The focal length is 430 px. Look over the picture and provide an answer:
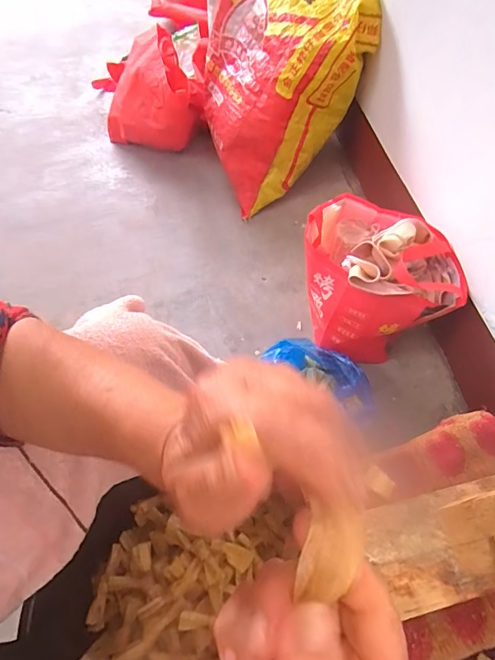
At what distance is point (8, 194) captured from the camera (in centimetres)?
120.6

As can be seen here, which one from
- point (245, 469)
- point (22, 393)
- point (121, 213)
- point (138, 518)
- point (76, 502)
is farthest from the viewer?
point (121, 213)

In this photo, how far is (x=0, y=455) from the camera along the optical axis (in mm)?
367

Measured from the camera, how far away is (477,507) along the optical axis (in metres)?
0.273

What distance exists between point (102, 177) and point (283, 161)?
54.2cm

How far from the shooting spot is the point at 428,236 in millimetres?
753

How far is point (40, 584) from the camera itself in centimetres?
39.2

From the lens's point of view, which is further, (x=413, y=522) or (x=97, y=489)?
(x=97, y=489)

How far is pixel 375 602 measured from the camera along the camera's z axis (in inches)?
6.47

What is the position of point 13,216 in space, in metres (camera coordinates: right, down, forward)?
(-0.641, -0.315, 1.186)

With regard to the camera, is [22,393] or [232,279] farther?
[232,279]

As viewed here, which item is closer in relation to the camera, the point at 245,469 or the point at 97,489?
the point at 245,469

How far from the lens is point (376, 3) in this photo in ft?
2.662

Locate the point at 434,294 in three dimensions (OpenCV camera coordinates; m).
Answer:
(0.338, -0.065, 0.747)

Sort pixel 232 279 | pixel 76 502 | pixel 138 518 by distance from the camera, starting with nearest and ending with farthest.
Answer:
1. pixel 76 502
2. pixel 138 518
3. pixel 232 279

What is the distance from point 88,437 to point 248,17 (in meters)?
1.088

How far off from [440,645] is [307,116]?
967 millimetres

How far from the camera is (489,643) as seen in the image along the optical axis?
0.306m

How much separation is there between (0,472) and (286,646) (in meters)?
0.301

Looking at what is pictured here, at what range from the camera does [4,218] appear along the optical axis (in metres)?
1.181

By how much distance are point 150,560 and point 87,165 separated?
1097mm

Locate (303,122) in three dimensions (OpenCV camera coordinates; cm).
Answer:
(13.3, -48.7, 96.5)

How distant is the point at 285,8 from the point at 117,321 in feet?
2.994
